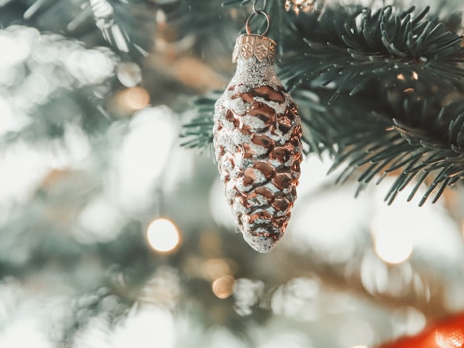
Q: depth from camera for the pine cone ornament located at x=258, y=144
A: 279 millimetres
B: 155 millimetres
A: A
Q: Quick one: depth of pixel x=243, y=90?
A: 284 millimetres
B: 203 millimetres
C: 398 millimetres
D: 145 millimetres
A: A
Q: What distance separates pixel x=242, y=127 from the camera?
A: 700 millimetres
B: 443 millimetres
C: 281 millimetres
A: C
Q: How far from pixel x=242, y=127 is the pine cone ornament located at x=258, y=144 (millimeters)?
A: 8 millimetres
Q: What's the depth of pixel x=19, y=266 in this frame?
A: 156 millimetres
B: 255 millimetres
C: 419 millimetres
D: 95 millimetres
A: C
Q: Where along the depth axis is pixel x=265, y=61, counting from the camera?
A: 290 millimetres
B: 577 millimetres
A: A
Q: Compute the norm of the vector from pixel x=265, y=61 to pixel x=19, y=266.
A: 427 millimetres
B: 203 millimetres
C: 897 millimetres
A: B
